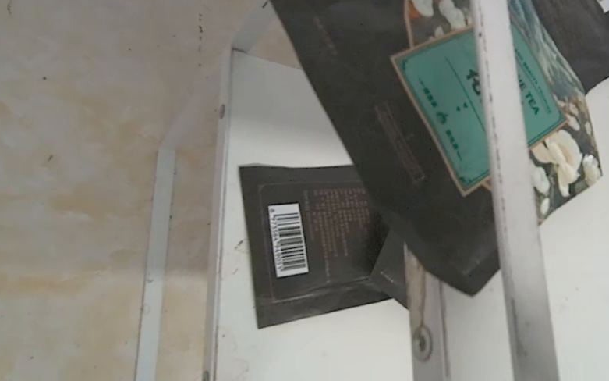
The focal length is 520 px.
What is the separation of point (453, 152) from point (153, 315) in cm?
33.6

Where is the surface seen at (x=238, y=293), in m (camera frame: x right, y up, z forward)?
(-0.027, -0.047, 0.282)

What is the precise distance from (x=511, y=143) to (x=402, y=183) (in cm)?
2.9

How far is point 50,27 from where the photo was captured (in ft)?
1.46

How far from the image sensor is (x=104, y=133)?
1.449ft

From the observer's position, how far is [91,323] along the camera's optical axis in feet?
1.34

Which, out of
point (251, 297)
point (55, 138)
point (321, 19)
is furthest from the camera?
point (55, 138)

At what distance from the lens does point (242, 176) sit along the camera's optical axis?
29.6 centimetres

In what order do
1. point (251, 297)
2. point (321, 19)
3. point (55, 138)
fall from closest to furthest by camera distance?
point (321, 19) < point (251, 297) < point (55, 138)

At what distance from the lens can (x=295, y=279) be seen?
0.29 m

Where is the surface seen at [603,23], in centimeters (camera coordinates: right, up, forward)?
(11.3, 6.0, 17.5)

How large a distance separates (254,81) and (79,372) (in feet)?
0.70

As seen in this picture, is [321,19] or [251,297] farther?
[251,297]

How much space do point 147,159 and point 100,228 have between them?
0.06 meters

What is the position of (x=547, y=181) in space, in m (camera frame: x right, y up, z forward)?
(0.068, 0.002, 0.136)

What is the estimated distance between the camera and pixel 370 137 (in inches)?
4.88

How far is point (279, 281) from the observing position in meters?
0.29

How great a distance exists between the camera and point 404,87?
12.8cm

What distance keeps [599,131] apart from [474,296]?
0.276 feet

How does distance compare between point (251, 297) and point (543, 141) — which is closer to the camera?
point (543, 141)

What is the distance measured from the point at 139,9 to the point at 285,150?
0.23 m

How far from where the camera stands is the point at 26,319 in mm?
396
